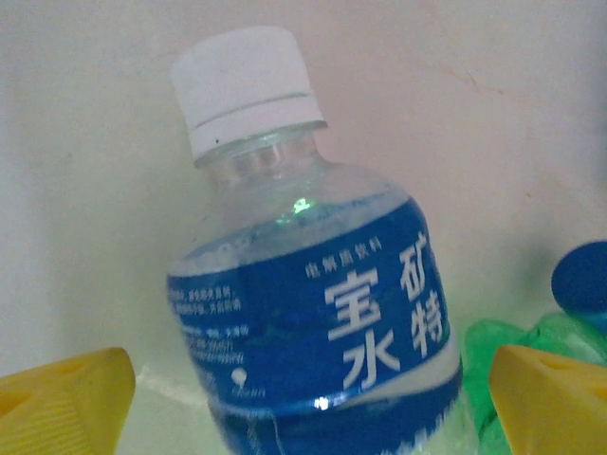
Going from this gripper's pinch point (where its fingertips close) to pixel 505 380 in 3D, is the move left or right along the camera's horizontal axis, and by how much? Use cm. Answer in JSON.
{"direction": "right", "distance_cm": 4.5}

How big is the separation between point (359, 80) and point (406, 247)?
77 millimetres

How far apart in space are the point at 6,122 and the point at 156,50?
4.5 centimetres

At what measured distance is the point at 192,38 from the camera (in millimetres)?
110

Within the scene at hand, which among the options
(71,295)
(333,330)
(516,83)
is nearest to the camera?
(333,330)

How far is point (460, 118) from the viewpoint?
5.43 inches

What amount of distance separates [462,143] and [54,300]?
0.146 m

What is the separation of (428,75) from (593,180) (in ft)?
0.298

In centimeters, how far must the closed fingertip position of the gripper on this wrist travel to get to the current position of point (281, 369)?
3.0

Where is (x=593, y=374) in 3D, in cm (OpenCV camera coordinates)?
(5.6, 2.9, 7.2)

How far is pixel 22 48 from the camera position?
9.9cm

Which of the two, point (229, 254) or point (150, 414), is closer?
point (229, 254)

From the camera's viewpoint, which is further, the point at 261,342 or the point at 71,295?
the point at 71,295

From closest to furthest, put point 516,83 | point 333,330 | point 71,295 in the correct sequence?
point 333,330, point 71,295, point 516,83

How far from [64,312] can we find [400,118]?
12.4cm

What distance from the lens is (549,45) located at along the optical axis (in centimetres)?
14.5

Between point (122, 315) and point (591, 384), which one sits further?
point (122, 315)

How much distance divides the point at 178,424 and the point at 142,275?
0.051 metres

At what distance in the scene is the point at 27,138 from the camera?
4.00 inches

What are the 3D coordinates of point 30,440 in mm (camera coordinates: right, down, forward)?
(-47, 36, 63)

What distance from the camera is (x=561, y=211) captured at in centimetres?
15.6

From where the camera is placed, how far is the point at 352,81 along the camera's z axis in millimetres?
125

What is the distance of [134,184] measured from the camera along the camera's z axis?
110 millimetres

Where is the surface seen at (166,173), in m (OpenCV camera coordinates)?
(-0.042, -0.016, 0.112)

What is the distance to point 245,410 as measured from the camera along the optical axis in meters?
0.069

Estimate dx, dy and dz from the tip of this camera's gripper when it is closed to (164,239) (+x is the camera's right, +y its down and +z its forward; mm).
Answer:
(-44, -31, 21)

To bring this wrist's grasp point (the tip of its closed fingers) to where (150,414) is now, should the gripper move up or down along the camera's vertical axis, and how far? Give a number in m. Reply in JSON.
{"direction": "down", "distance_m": 0.025}
